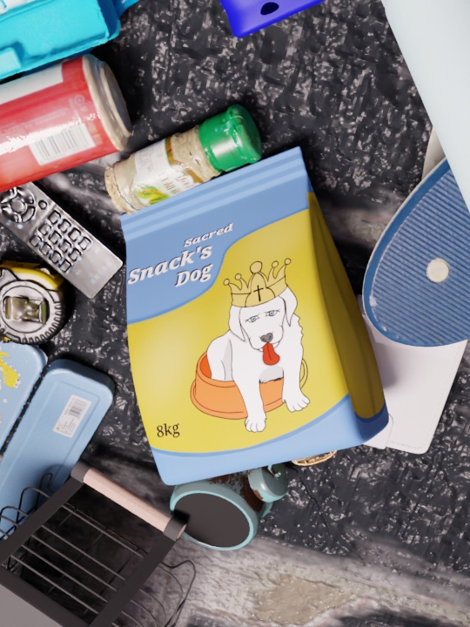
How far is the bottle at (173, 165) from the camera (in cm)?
56.3
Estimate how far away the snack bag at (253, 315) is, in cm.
57.3
